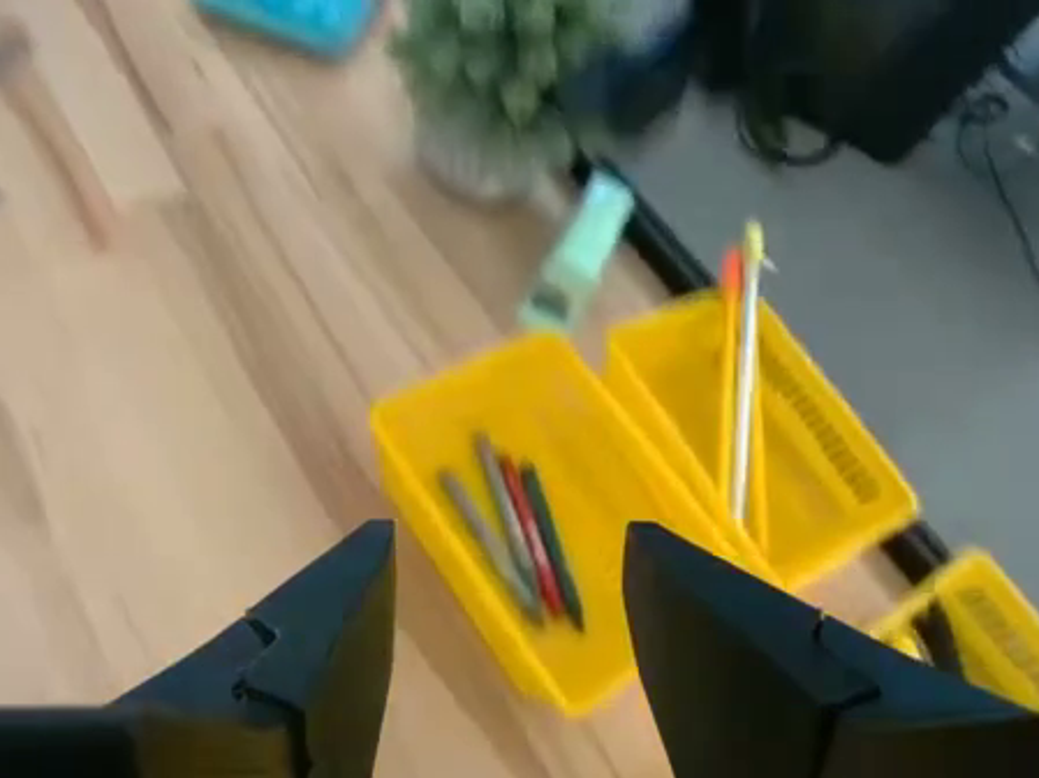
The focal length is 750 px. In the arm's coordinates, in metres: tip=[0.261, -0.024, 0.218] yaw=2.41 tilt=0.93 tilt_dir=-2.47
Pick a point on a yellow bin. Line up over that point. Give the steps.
Yellow bin: at (524, 394)
Spot straight below the gripper: (347, 762)
Gap right in the image ≈ 0.077 m
Gap up in the image ≈ 0.176 m
Image right, in the arm's axes = (cos(yaw), sin(yaw)) = (cos(2.41), sin(2.41)) = (-0.744, 0.668)
Image up, in the arm's axes = (-sin(yaw), cos(yaw)) = (-0.668, -0.744)
Move = gap right × image right + gap up × image up = 0.077 × (-0.744, 0.668) + 0.176 × (-0.668, -0.744) = (-0.175, -0.080) m
Goal = tip + move = (0.261, -0.024) + (-0.175, -0.080) = (0.086, -0.104) m
Length of the move = √((-0.175)² + (-0.080)²) = 0.192 m
Already lined up (within 0.02 m)? 0.192 ≥ 0.02, so no
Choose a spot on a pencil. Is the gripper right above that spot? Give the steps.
Pencil: at (528, 471)
Spot straight below the gripper: (347, 762)
Gap right in the image ≈ 0.083 m
Gap up in the image ≈ 0.141 m
Image right, in the arm's axes = (cos(yaw), sin(yaw)) = (cos(2.41), sin(2.41)) = (-0.744, 0.668)
Image up, in the arm's axes = (-sin(yaw), cos(yaw)) = (-0.668, -0.744)
Move = gap right × image right + gap up × image up = 0.083 × (-0.744, 0.668) + 0.141 × (-0.668, -0.744) = (-0.156, -0.049) m
Goal = tip + move = (0.261, -0.024) + (-0.156, -0.049) = (0.105, -0.073) m
Length of the move = √((-0.156)² + (-0.049)²) = 0.164 m
Lined up (within 0.02 m)? 0.164 ≥ 0.02, so no
